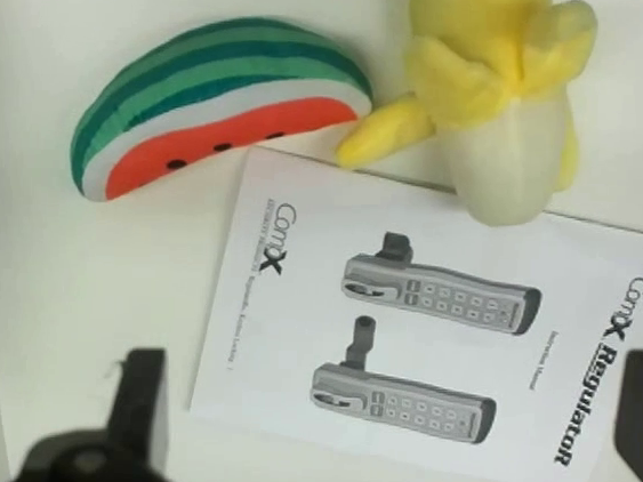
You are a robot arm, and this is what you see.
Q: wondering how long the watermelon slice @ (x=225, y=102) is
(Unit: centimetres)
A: 12.1
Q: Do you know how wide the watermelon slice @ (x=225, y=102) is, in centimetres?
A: 5.3
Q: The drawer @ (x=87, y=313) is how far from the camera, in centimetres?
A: 43.2
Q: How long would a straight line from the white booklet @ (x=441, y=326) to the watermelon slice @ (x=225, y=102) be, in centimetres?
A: 16.7
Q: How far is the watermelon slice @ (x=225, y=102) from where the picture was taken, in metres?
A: 0.330
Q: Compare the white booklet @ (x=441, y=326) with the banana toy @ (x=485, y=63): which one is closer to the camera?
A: banana toy
